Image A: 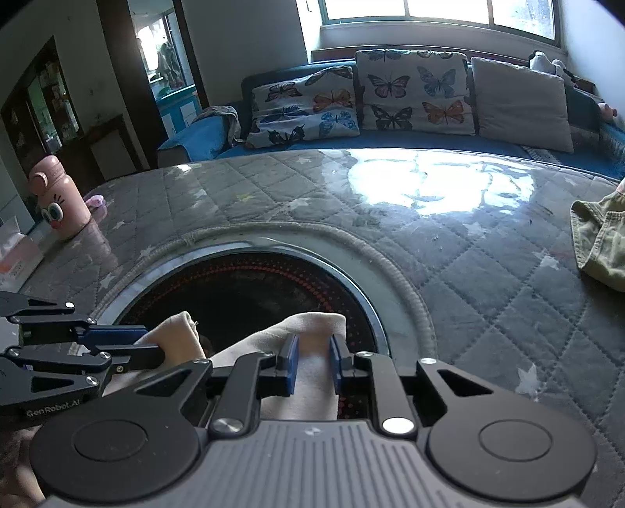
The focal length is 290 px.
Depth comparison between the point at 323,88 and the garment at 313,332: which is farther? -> The point at 323,88
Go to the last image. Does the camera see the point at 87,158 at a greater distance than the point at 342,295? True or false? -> True
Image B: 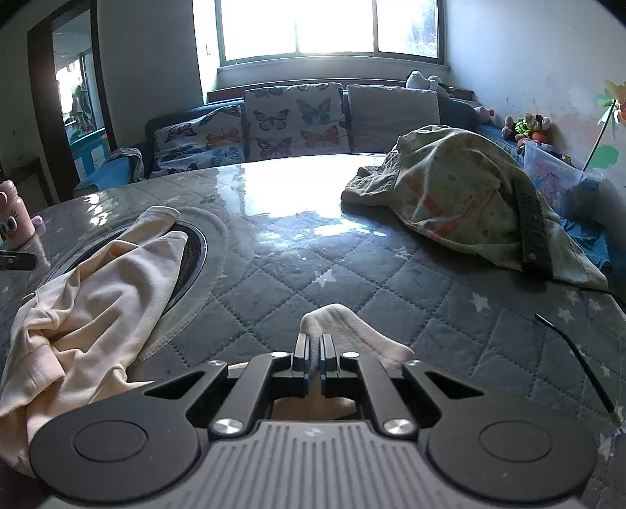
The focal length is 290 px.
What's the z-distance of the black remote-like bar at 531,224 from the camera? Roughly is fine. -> 0.28 metres
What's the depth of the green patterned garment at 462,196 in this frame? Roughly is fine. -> 0.30 metres
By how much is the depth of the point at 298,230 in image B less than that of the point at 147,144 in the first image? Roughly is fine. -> 1.84 metres
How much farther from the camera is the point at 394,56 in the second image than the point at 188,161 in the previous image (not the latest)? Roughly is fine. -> 0.87 metres
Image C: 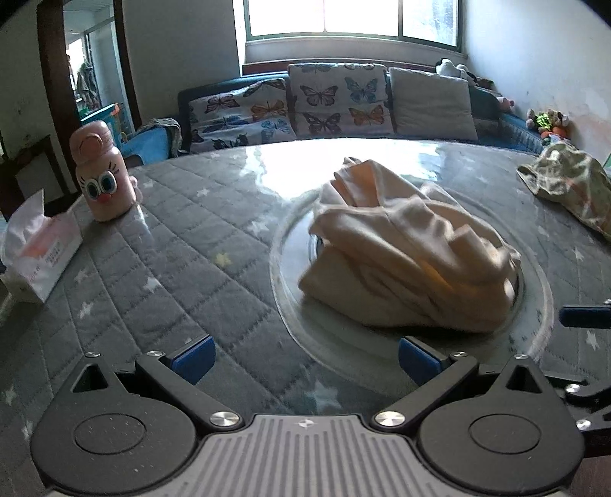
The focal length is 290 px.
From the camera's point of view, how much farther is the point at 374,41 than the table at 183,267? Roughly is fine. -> 1.59 metres
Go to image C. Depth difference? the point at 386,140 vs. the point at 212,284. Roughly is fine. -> 0.27 metres
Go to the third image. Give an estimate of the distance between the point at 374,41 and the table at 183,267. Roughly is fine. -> 2.67 metres
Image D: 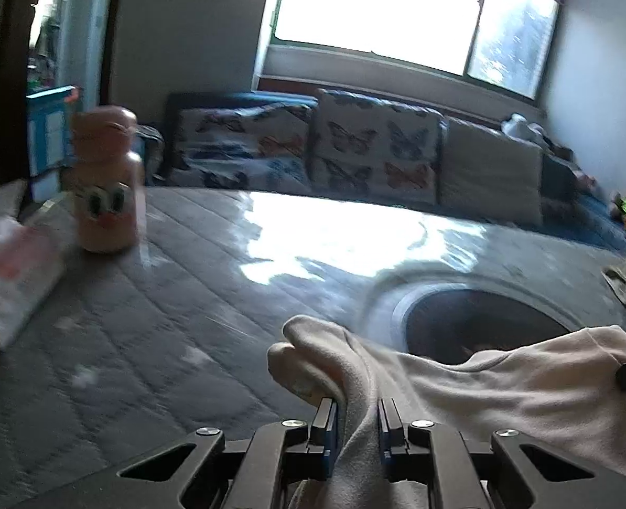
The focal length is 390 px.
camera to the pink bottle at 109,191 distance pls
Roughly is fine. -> 0.36 metres
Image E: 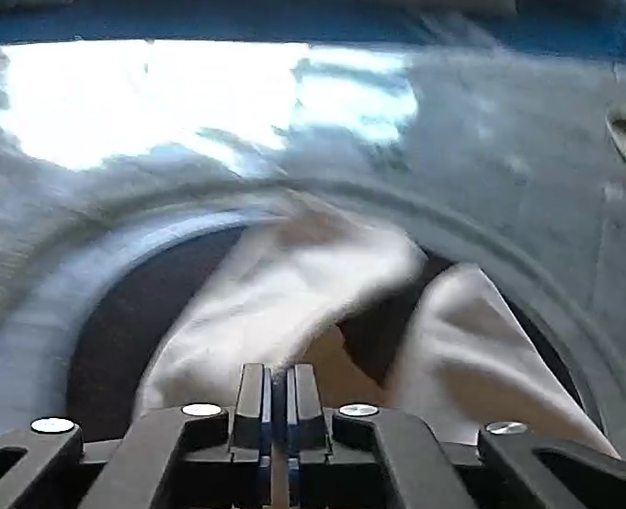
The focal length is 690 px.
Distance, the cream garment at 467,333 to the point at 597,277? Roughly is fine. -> 0.13 metres
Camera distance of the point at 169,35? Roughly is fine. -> 1.35 metres
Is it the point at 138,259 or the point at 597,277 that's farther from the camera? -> The point at 597,277
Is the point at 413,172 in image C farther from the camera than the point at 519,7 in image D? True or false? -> False
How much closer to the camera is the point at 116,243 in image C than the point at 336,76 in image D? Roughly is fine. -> 2.09 metres
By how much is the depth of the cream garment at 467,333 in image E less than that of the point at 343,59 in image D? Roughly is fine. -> 2.08 metres
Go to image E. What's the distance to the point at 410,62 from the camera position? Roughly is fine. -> 0.57 metres
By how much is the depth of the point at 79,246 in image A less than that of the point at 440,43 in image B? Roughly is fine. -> 1.61 metres
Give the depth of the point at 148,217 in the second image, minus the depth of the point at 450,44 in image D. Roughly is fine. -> -2.09 metres
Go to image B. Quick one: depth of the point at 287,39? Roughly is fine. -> 2.00 metres
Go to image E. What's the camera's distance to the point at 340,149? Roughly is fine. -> 0.44 metres
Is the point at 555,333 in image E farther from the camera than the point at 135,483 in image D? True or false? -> True
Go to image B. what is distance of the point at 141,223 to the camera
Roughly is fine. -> 0.37 metres
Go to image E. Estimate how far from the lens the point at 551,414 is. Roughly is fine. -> 0.27 metres
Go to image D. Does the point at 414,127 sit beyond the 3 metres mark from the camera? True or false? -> False
